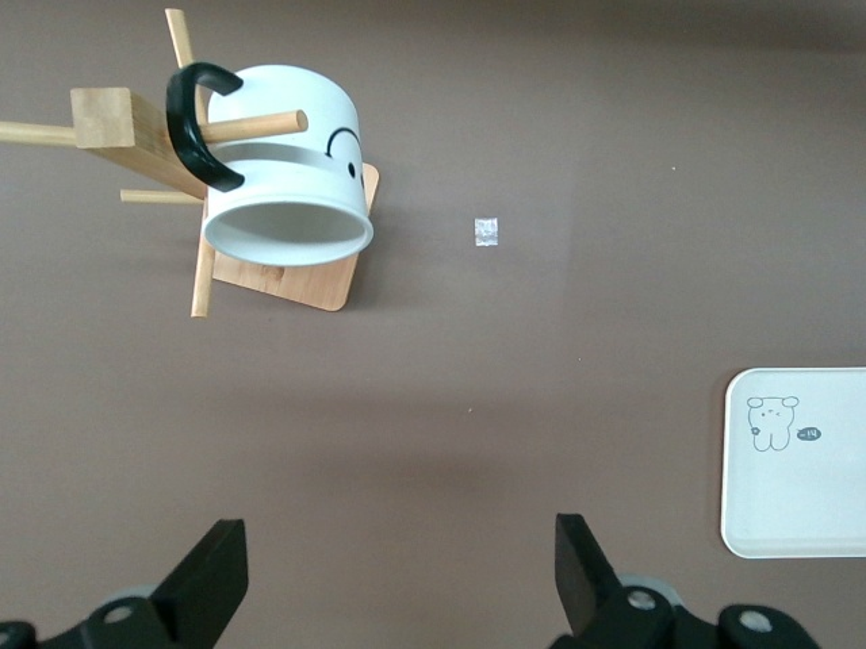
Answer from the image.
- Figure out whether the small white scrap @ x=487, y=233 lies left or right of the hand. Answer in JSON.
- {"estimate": "right"}
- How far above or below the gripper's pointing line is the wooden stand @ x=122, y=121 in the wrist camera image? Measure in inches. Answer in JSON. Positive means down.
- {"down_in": -5.8}
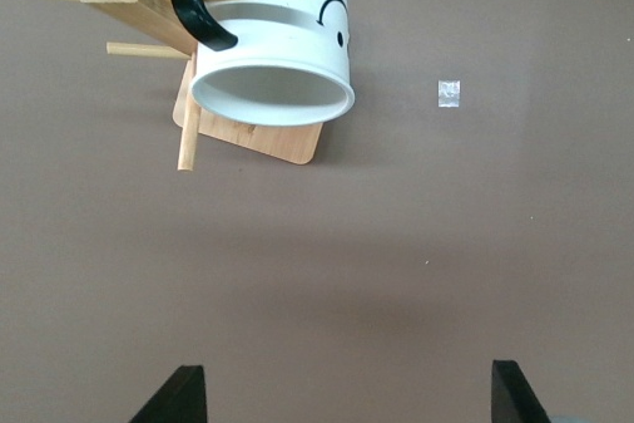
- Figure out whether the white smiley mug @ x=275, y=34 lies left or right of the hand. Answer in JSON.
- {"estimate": "left"}
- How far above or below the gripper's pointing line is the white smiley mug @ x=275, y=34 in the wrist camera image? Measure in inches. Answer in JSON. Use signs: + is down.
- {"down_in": -5.3}
